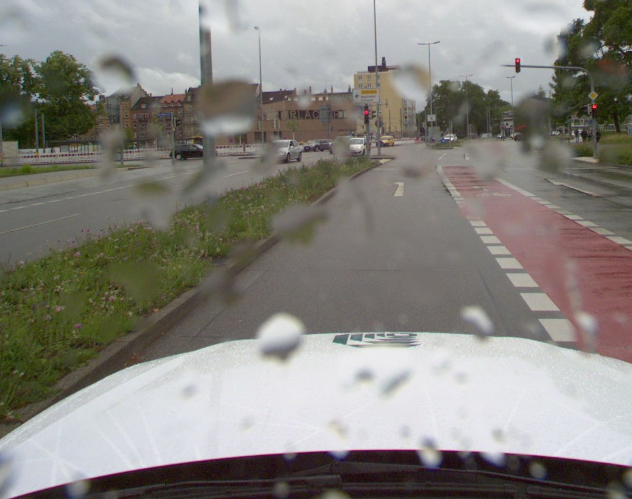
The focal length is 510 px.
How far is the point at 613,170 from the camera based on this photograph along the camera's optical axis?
768 inches

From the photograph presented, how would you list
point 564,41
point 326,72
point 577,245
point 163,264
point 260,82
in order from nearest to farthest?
point 163,264 < point 577,245 < point 326,72 < point 260,82 < point 564,41

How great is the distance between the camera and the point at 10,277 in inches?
215

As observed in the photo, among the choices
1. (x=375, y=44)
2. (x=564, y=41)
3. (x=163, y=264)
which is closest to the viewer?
(x=163, y=264)

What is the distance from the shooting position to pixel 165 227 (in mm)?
7526

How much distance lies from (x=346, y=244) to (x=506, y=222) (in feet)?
10.3

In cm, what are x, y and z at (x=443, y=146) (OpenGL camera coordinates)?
(1666, 1292, -6399)

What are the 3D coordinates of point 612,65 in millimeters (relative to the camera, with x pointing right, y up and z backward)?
(33290, 19928, -51825)

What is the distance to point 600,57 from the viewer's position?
51.9 metres

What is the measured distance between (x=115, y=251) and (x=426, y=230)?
4.47 metres

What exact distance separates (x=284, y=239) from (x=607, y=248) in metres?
4.51

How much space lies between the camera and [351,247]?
7.31 meters

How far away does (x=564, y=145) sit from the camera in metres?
36.0

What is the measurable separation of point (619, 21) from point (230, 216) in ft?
191

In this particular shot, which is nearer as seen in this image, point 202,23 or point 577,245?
point 577,245

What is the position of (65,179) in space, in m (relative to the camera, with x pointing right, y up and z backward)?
(-10.96, 3.22, -23.93)

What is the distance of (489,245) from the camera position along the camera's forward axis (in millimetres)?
6925

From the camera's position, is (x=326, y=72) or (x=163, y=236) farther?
(x=326, y=72)

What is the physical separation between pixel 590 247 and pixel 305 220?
484 cm

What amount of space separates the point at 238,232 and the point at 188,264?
2473 mm

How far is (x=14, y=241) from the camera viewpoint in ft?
30.4

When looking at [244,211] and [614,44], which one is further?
[614,44]

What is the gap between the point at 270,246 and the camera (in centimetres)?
744
